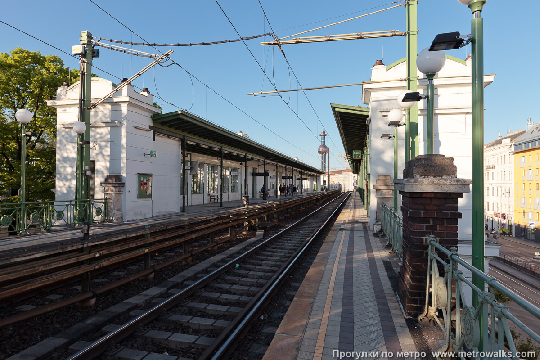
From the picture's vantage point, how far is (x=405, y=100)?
17.3 feet

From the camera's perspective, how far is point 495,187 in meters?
60.1

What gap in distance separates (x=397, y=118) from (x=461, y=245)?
484cm

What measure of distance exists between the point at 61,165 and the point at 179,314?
15.3 m

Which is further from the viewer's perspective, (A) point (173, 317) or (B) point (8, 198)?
(B) point (8, 198)

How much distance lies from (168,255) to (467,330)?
7.35 metres

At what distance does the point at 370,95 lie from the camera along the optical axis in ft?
51.2

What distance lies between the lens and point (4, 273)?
3904 mm

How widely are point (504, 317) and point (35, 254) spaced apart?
256 inches

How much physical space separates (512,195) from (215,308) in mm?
66056

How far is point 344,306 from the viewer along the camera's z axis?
4.67 m

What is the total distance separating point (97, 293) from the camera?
15.5ft

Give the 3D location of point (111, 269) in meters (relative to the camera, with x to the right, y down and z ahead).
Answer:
(-3.68, 2.08, 6.91)

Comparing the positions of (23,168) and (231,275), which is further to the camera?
(23,168)

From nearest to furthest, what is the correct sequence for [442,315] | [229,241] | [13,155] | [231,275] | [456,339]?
[456,339] → [442,315] → [231,275] → [229,241] → [13,155]

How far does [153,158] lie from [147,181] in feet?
4.85

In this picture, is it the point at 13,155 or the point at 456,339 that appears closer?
the point at 456,339

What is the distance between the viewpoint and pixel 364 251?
8.97 meters

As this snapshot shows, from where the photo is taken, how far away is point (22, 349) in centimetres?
358

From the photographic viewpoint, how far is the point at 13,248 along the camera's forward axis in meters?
8.51

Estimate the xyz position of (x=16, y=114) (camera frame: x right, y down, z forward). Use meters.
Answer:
(-8.61, -2.22, 10.10)

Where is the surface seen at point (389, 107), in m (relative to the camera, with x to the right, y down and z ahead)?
(6.00, -3.64, 15.00)

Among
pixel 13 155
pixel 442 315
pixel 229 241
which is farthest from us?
pixel 13 155
